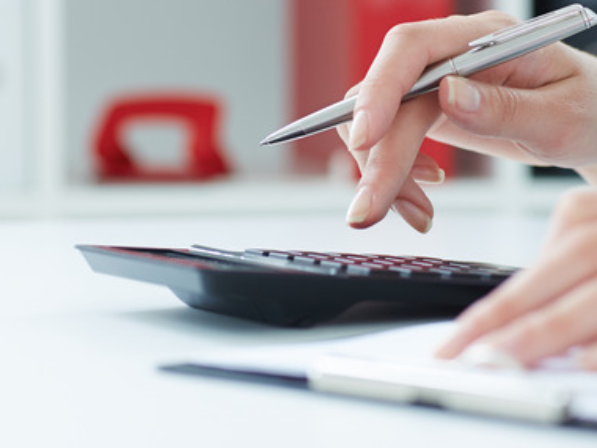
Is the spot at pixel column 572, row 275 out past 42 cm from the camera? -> yep
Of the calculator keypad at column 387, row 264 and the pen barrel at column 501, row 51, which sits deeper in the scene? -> the pen barrel
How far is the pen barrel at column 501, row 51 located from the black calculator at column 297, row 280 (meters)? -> 0.203 m
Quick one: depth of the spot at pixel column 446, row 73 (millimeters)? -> 794 mm
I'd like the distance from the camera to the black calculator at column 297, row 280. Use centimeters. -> 63.3 cm
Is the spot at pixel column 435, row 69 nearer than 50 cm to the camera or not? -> nope
